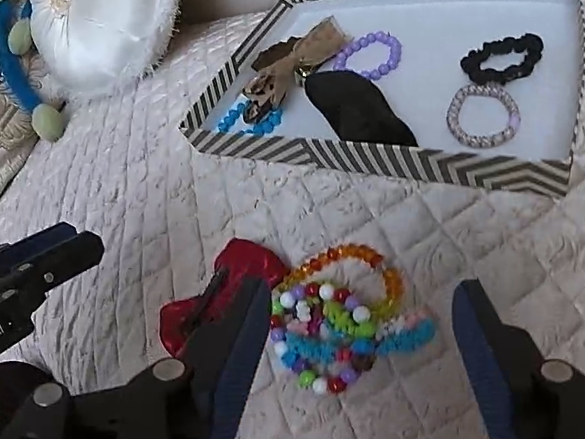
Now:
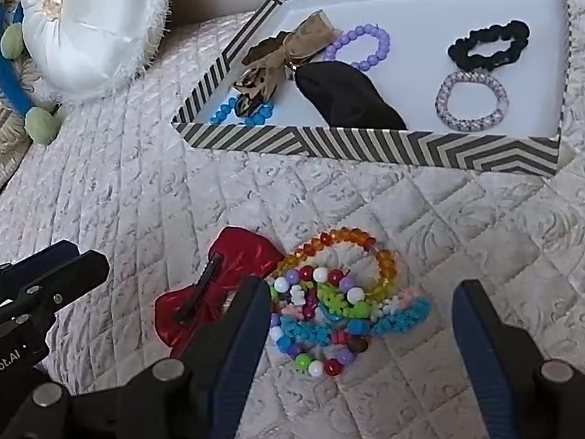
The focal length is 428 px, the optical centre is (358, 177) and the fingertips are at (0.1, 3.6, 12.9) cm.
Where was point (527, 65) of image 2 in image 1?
[540, 80]
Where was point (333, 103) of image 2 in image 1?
[343, 115]
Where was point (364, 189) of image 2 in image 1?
[372, 204]
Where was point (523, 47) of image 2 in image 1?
[536, 61]
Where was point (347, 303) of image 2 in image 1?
[353, 322]
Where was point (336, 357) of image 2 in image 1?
[340, 374]
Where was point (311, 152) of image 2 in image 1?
[320, 164]
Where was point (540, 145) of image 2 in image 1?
[551, 167]
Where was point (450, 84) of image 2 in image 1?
[462, 97]
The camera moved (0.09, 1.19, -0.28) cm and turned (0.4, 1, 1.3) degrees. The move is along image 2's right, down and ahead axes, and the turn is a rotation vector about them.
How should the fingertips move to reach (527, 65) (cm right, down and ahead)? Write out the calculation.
Match in image 1: (540, 80)
Lens distortion: too large to triangulate
Depth ~ 30.7 cm
Right of the camera ~ 13.2 cm
Down from the camera ~ -8.8 cm
Offset = (right, down, depth) - fingertips = (13.2, -8.8, 30.7) - (0.1, 3.6, 12.9) = (13.1, -12.4, 17.8) cm
If I closed now, would that point be between the fingertips? no
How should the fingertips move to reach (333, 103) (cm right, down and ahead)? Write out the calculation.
Match in image 1: (343, 115)
Lens distortion: too large to triangulate
Depth ~ 29.7 cm
Right of the camera = (x - centre x) * depth / focal length = (333 - 358) * 29.7 / 428 = -1.7 cm
Down from the camera = (y - centre y) * depth / focal length = (103 - 177) * 29.7 / 428 = -5.1 cm
Offset = (right, down, depth) - fingertips = (-1.7, -5.1, 29.7) - (0.1, 3.6, 12.9) = (-1.8, -8.7, 16.8) cm
If I closed now, would that point be between the fingertips? no
